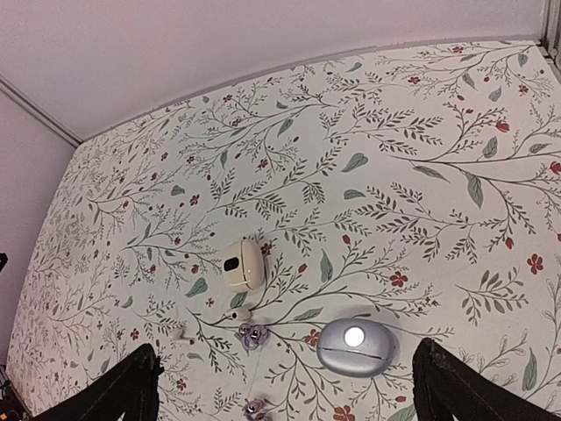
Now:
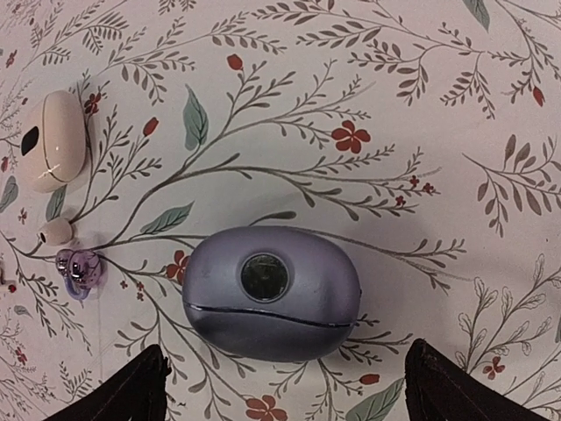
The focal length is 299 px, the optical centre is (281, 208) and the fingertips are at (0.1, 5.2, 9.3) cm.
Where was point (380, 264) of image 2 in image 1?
[409, 339]
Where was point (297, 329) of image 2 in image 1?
[366, 360]
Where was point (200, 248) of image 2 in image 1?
[327, 325]
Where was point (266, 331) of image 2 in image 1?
[353, 361]
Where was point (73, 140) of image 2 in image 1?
[258, 268]
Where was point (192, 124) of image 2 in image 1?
[324, 270]
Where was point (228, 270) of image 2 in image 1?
[339, 334]
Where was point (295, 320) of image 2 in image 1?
[366, 355]
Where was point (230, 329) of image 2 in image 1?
[337, 359]
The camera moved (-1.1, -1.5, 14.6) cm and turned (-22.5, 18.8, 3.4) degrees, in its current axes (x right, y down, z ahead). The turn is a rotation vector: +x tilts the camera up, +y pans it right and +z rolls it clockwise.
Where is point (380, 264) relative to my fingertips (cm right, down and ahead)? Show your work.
In image 1: (409, 339)
Lens distortion: too large to triangulate
Estimated depth ≈ 11.3 cm
Right of the camera ≈ 4.0 cm
Down from the camera ≈ 2.2 cm
From the fingertips = (right, down, depth) - fingertips = (4.0, 2.2, 11.3) - (0.1, 5.2, 9.3) = (3.9, -3.0, 2.0) cm
Between the fingers? no
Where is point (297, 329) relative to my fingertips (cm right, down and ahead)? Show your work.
In image 1: (366, 360)
Lens distortion: too large to triangulate
Estimated depth ≈ 8.9 cm
Right of the camera ≈ 0.5 cm
Down from the camera ≈ 3.8 cm
From the fingertips = (right, down, depth) - fingertips = (0.5, 3.8, 8.9) - (0.1, 5.2, 9.3) = (0.4, -1.4, -0.4) cm
Between the fingers? maybe
